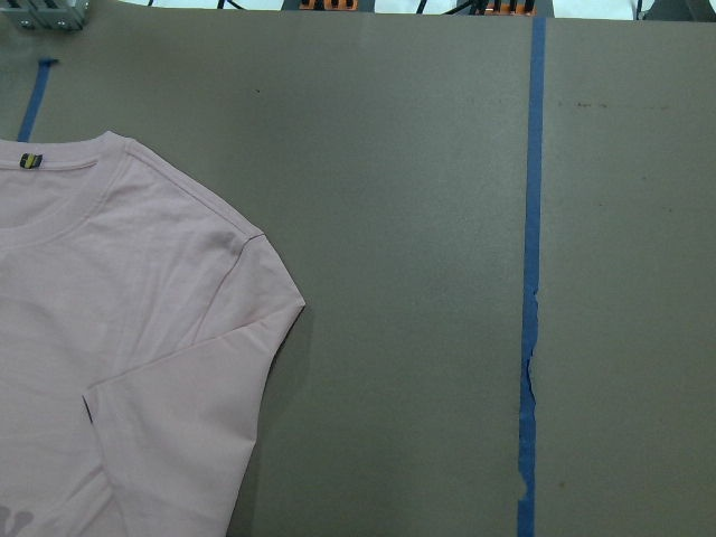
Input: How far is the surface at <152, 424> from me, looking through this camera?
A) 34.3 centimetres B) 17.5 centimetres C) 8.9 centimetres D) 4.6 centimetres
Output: A
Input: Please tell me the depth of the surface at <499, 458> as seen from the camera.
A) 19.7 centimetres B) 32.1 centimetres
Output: B
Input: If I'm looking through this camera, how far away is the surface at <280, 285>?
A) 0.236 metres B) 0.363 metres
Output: B
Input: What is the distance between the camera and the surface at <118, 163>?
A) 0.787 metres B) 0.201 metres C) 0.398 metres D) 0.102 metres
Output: C
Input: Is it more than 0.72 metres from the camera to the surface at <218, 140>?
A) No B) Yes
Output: A
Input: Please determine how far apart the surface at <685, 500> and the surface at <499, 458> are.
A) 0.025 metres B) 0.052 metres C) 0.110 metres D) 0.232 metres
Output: C
